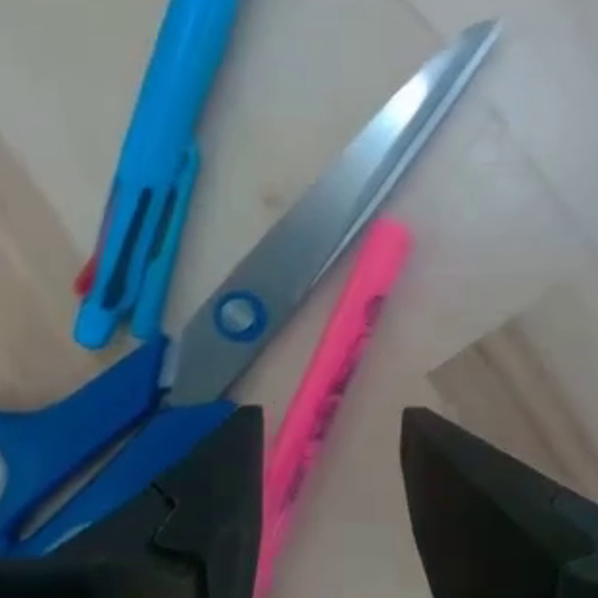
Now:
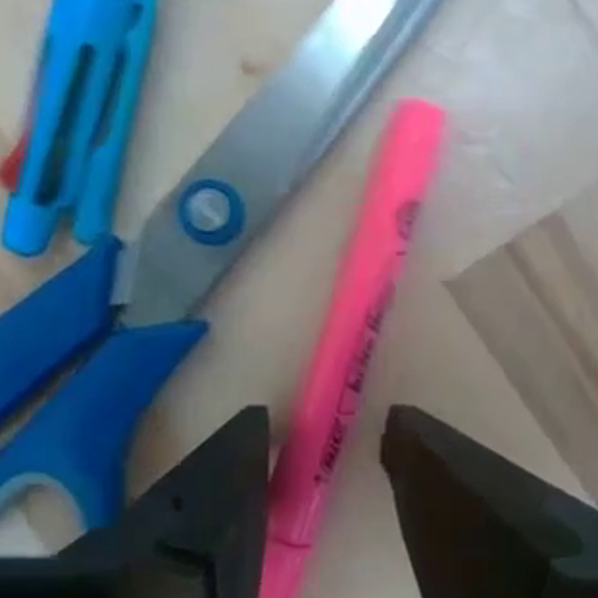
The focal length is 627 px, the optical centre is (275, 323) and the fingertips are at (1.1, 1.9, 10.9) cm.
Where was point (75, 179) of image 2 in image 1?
[134, 290]
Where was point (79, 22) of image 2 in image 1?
[142, 169]
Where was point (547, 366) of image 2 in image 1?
[510, 443]
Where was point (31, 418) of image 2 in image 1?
[92, 478]
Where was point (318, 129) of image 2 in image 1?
[329, 247]
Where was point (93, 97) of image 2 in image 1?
[149, 226]
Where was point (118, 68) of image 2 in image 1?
[169, 204]
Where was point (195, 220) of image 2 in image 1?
[226, 323]
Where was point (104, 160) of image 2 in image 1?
[157, 275]
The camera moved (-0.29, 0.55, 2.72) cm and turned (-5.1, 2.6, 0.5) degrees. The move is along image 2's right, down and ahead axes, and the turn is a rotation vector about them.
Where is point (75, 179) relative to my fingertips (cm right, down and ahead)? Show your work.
In image 1: (134, 290)
Lens distortion: small
Corrected for the turn = (134, 290) rotated by (5.1, -2.6, -0.5) degrees = (102, 234)
Shift in y = 234 − 179 = 55 px
Pixels from centre = 234 − 323 = -89 px
Depth = (focal length × move down − pixels from centre × move ahead) ÷ shift = (627 × 0.55 − (-89) × 2.72) ÷ 55 = (344.85 − (-242.08)) ÷ 55 = 586.93 ÷ 55 = 10.7 cm
Right of the camera = (x − centre x) × depth ÷ focal length = (75 − 275) × 10.7 ÷ 627 = -3.4 cm
Down from the camera = (y − centre y) × depth ÷ focal length = (179 − 323) × 10.7 ÷ 627 = -2.5 cm
Offset = (right, down, depth) − fingertips = (-3.4, -2.5, 10.7) − (1.1, 1.9, 10.9) = (-4.5, -4.4, -0.2) cm
Between the fingers? no
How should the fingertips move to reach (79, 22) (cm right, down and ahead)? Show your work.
In image 1: (142, 169)
Lens distortion: small
Corrected for the turn = (142, 169) rotated by (5.1, -2.6, -0.5) degrees = (106, 108)
Shift in y = 108 − 22 = 86 px
Pixels from centre = 108 − 323 = -215 px
Depth = (focal length × move down − pixels from centre × move ahead) ÷ shift = (627 × 0.55 − (-215) × 2.72) ÷ 86 = (344.85 − (-584.8)) ÷ 86 = 929.65 ÷ 86 = 10.8 cm
Right of the camera = (x − centre x) × depth ÷ focal length = (79 − 275) × 10.8 ÷ 627 = -3.4 cm
Down from the camera = (y − centre y) × depth ÷ focal length = (22 − 323) × 10.8 ÷ 627 = -5.2 cm
Offset = (right, down, depth) − fingertips = (-3.4, -5.2, 10.8) − (1.1, 1.9, 10.9) = (-4.5, -7.1, -0.1) cm
Between the fingers? no
